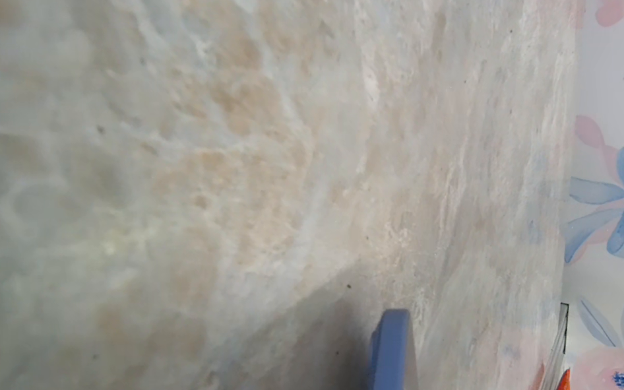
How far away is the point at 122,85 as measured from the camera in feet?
0.24

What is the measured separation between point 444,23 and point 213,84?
11.1 centimetres

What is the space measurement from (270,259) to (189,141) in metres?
0.03

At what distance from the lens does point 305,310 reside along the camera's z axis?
112 millimetres

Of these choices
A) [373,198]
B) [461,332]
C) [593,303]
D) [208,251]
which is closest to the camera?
[208,251]

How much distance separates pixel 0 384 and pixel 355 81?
0.10 metres

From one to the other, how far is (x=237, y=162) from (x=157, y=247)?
0.074 feet

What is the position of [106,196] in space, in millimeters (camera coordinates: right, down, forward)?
(-31, 1, 73)

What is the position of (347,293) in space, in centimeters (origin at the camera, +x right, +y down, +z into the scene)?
(1.1, 2.7, 12.6)

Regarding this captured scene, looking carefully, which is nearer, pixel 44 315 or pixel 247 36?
pixel 44 315

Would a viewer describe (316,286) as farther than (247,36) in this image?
Yes

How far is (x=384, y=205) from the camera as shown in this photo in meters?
0.14

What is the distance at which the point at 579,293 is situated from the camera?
566 mm

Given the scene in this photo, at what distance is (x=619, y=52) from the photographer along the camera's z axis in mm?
472

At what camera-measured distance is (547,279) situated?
0.41 meters

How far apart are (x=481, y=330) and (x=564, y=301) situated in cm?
43.9

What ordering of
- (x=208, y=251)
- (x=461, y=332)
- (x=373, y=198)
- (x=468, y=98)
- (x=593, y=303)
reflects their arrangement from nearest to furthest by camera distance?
(x=208, y=251)
(x=373, y=198)
(x=468, y=98)
(x=461, y=332)
(x=593, y=303)

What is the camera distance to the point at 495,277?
257 millimetres

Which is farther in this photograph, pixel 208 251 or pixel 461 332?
pixel 461 332

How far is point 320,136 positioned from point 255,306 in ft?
0.14

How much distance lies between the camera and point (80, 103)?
69 millimetres

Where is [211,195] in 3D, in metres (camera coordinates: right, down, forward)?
(-0.018, 0.001, 0.087)

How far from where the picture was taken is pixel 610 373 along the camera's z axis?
0.57 meters
